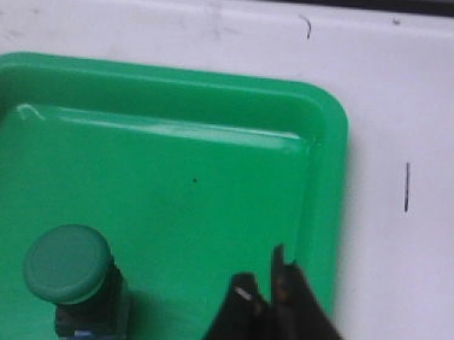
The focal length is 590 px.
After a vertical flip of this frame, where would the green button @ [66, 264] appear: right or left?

left

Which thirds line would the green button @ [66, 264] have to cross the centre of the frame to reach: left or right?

right

